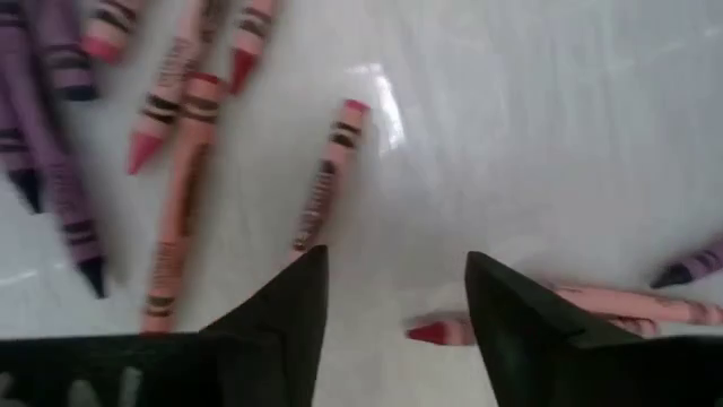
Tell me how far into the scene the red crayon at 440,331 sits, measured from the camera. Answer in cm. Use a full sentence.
The distance between the lens and the red crayon at 440,331 is 12.0 centimeters.

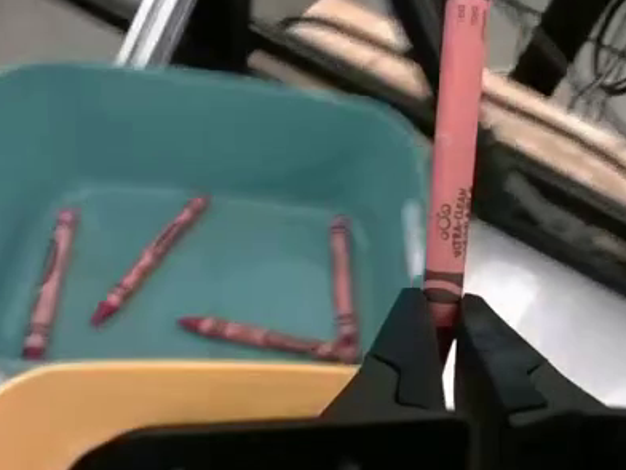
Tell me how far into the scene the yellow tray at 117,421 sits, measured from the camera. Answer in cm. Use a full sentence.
The distance between the lens and the yellow tray at 117,421 is 21.6 centimeters.

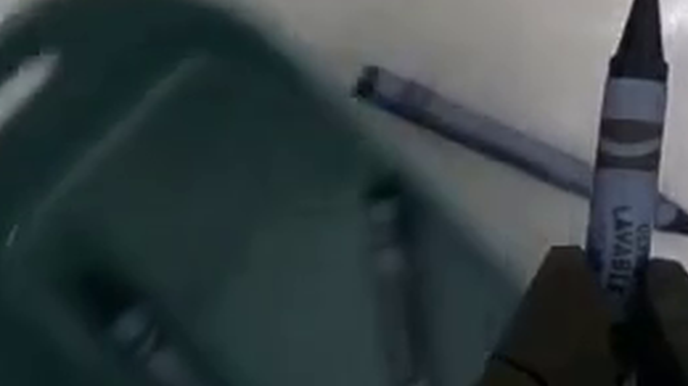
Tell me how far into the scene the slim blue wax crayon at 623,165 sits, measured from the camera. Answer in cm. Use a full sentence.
The distance between the lens and the slim blue wax crayon at 623,165 is 9.6 centimeters.

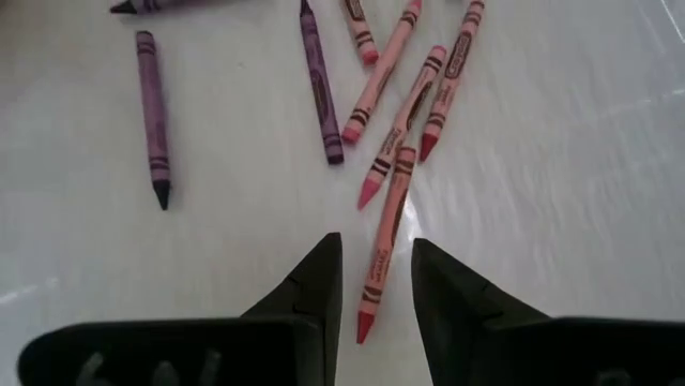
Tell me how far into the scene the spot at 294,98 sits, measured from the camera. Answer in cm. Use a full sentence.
The distance between the lens and the spot at 294,98 is 18.0 centimeters.

